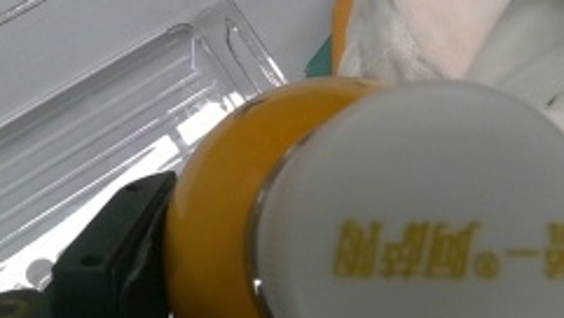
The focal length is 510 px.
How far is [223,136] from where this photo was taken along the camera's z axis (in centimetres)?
8.2

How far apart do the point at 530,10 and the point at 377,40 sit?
0.171 m

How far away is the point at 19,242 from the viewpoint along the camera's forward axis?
0.782 feet

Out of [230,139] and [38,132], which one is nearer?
[230,139]

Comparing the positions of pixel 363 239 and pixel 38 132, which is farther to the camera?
pixel 38 132

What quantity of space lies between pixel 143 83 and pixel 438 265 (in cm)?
23.0

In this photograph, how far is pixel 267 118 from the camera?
8.1 cm

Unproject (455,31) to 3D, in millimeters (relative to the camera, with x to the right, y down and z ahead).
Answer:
(69, -51, 203)

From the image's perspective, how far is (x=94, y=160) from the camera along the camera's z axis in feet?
0.817

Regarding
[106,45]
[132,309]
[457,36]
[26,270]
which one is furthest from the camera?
[106,45]

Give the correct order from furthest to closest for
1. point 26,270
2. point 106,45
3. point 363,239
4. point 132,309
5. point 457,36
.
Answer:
point 106,45 > point 26,270 > point 457,36 > point 132,309 > point 363,239

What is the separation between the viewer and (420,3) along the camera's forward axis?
20.6 cm

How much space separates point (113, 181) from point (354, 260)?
0.219 metres

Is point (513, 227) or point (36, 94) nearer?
point (513, 227)

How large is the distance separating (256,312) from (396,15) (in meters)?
0.122

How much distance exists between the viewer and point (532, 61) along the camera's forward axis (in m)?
0.289

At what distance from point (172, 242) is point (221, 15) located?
0.210 m

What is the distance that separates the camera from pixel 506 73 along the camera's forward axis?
11.25 inches

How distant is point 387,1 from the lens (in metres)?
0.169

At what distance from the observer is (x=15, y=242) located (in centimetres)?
23.8

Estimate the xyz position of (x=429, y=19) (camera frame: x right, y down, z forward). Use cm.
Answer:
(5.9, -5.6, 20.5)

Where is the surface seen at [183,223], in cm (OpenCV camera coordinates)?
(-1.5, 1.0, 7.9)
